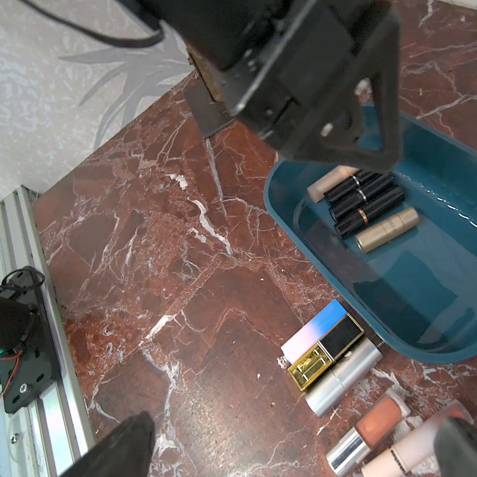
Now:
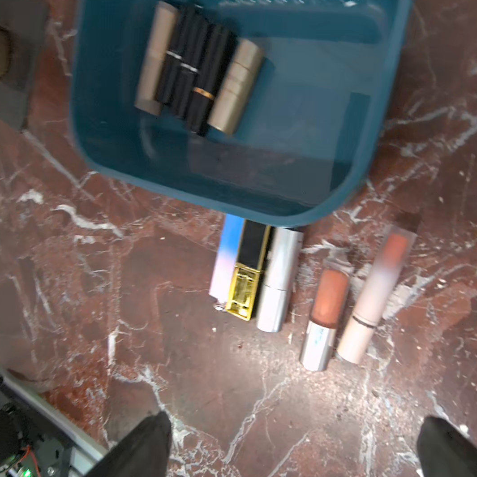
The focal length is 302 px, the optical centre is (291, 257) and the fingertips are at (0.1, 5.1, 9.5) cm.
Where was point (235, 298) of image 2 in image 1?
[300, 366]
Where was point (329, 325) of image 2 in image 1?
[368, 444]
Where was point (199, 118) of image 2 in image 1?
[349, 227]
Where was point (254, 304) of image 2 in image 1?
[313, 381]
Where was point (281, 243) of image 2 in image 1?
[363, 352]
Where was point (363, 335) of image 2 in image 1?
[392, 473]
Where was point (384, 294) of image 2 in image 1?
[425, 452]
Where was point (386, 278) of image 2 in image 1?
[435, 440]
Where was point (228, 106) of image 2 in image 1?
[376, 236]
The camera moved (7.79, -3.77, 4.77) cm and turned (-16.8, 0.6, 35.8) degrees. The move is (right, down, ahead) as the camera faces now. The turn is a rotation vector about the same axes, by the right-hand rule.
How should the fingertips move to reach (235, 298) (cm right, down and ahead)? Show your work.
Same point in image 1: (300, 366)
Lens distortion: small
Corrected for the turn = (300, 366) rotated by (16.8, -0.6, -35.8) degrees = (329, 255)
Disparity in x = 329 - 235 = 94 px
Pixels from centre = 329 - 291 = 38 px
Depth = (focal length × move right - pixels from centre × move ahead) / disparity = (302 × 7.79 - 38 × 4.77) / 94 = (2352.58 - 181.26) / 94 = 2171.32 / 94 = 23.1 cm
Right of the camera = (x - centre x) × depth / focal length = (235 - 291) × 23.1 / 302 = -4.3 cm
Down from the camera = (y - centre y) × depth / focal length = (298 - 257) × 23.1 / 302 = 3.1 cm
Offset = (right, down, depth) - fingertips = (-4.3, 3.1, 23.1) - (0.1, 5.1, 9.5) = (-4.4, -2.0, 13.6) cm
Between the fingers? no
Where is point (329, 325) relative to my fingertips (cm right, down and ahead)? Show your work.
Same point in image 1: (368, 444)
Lens distortion: small, but non-square pixels can throw off triangulation
Estimated depth ≈ 21.3 cm
Right of the camera ≈ 2.7 cm
Down from the camera ≈ 4.5 cm
Offset = (right, down, depth) - fingertips = (2.7, 4.5, 21.3) - (0.1, 5.1, 9.5) = (2.6, -0.6, 11.8) cm
Between the fingers? no
